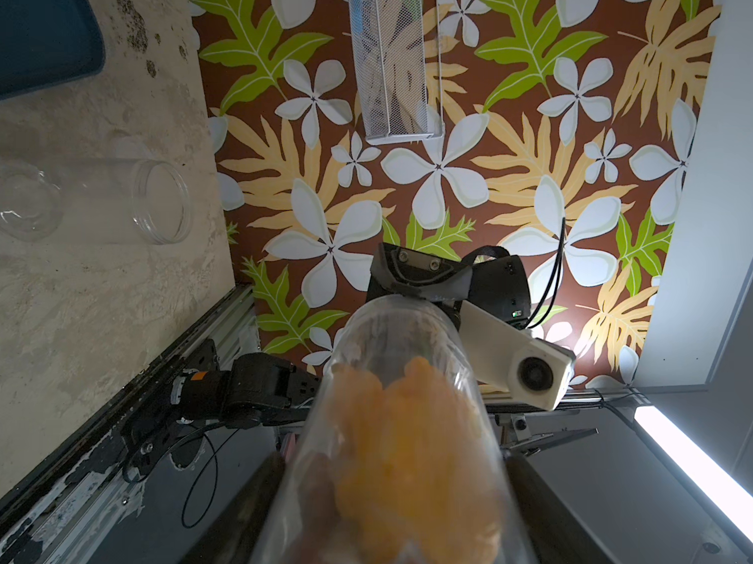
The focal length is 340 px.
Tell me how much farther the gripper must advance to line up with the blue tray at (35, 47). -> about 10.8 inches
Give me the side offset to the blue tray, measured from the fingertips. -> 11.9 inches to the left
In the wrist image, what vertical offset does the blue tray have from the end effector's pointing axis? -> 5.0 inches up
